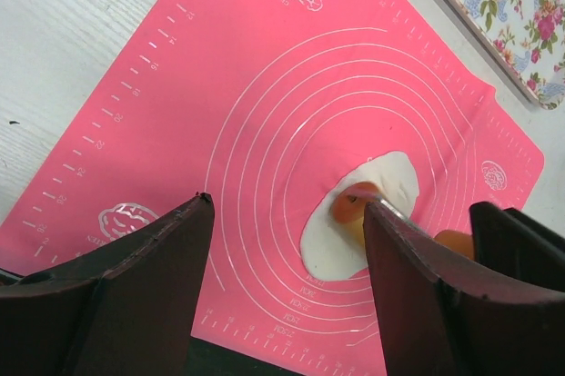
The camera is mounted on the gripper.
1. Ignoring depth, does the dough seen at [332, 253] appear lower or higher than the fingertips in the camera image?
lower
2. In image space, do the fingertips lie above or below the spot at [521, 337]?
above
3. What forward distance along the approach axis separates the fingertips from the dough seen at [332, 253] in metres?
0.064 m
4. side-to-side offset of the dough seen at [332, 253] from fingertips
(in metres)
right: 0.031 m
